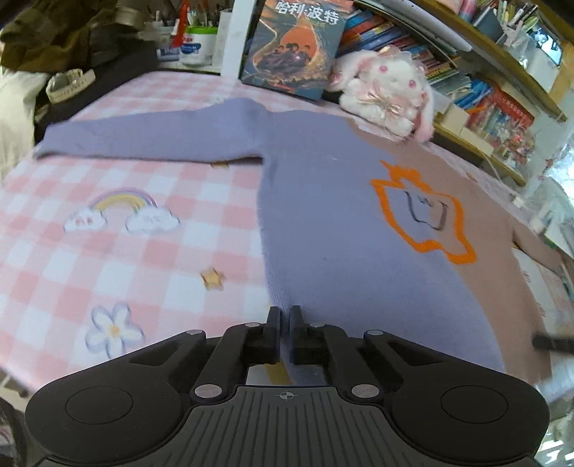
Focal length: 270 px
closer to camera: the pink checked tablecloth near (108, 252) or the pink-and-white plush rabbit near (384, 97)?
pink checked tablecloth
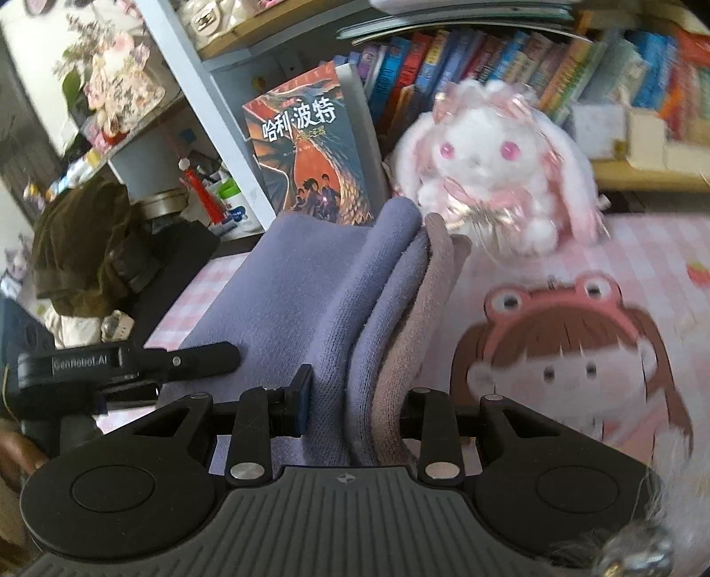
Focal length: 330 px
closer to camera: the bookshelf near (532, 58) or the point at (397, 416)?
point at (397, 416)
